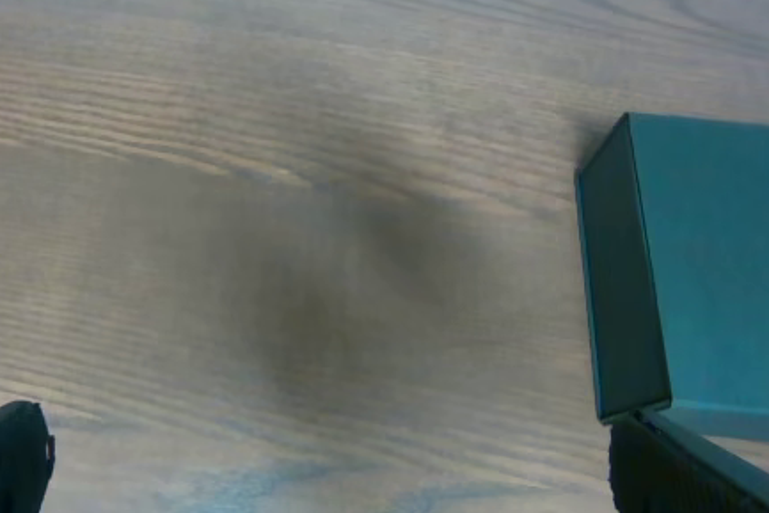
- The box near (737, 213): left or right of the hand? Answer in JSON.
- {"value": "right"}
- Find the distance between the box and the camera. Give it in centimetres. Answer in JSON.
- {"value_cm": 32.7}
